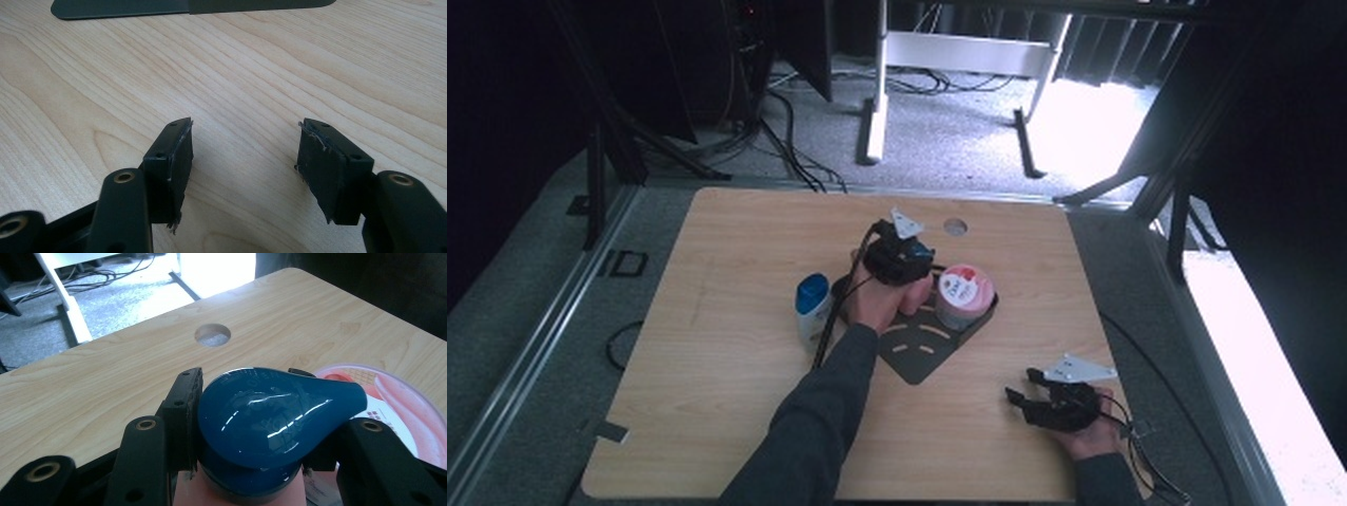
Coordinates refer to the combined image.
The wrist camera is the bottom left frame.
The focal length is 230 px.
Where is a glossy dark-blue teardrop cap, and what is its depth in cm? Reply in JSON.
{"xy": [264, 422], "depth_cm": 6.9}
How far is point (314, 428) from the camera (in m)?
0.071
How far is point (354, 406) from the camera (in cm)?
7.6
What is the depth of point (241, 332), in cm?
31.9
